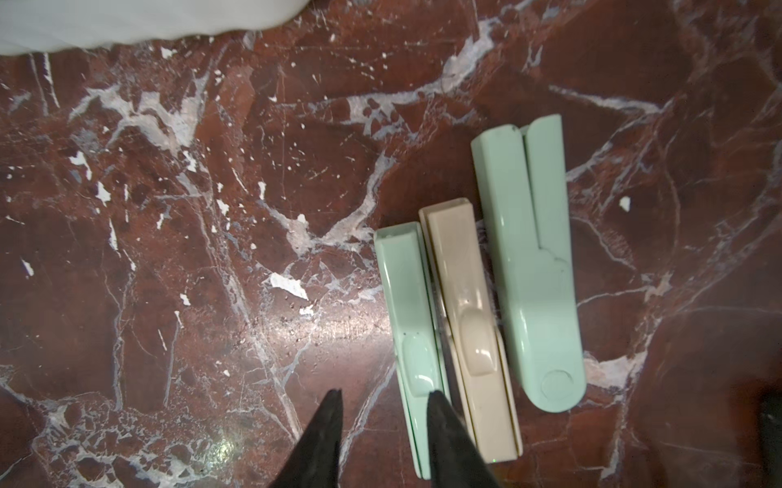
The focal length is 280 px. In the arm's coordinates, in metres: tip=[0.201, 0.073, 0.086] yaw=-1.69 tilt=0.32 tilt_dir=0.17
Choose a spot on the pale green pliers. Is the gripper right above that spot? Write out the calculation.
Pale green pliers: pixel (413, 316)
Going straight down, the gripper lands at: (392, 333)
Gap right in the image: about 0.010 m
Gap up in the image: about 0.010 m
Image right, in the arm's axes = (cos(yaw), sin(yaw)) = (cos(-1.69), sin(-1.69)) = (-0.119, -0.993)
Image up, in the arm's axes = (-sin(yaw), cos(yaw)) = (0.993, -0.119)
Move = gap right * image right + gap up * image up = 0.010 * (-0.119, -0.993) + 0.010 * (0.993, -0.119) = (0.009, -0.011) m
Goal = tip + move = (0.201, 0.073) + (0.009, -0.011) = (0.210, 0.062) m
Distance to move = sqrt(0.009^2 + (-0.011)^2) = 0.014 m
Lined up (within 0.02 m)? 0.014 < 0.02, so yes
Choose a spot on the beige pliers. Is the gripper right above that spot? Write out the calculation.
Beige pliers: pixel (469, 316)
Going straight down, the gripper lands at: (392, 333)
Gap right in the image: about 0.039 m
Gap up in the image: about 0.011 m
Image right, in the arm's axes = (cos(yaw), sin(yaw)) = (cos(-1.69), sin(-1.69)) = (-0.119, -0.993)
Image up, in the arm's axes = (-sin(yaw), cos(yaw)) = (0.993, -0.119)
Move = gap right * image right + gap up * image up = 0.039 * (-0.119, -0.993) + 0.011 * (0.993, -0.119) = (0.006, -0.040) m
Goal = tip + move = (0.201, 0.073) + (0.006, -0.040) = (0.207, 0.033) m
Distance to move = sqrt(0.006^2 + (-0.040)^2) = 0.040 m
Lined up (within 0.02 m)? 0.040 >= 0.02, so no
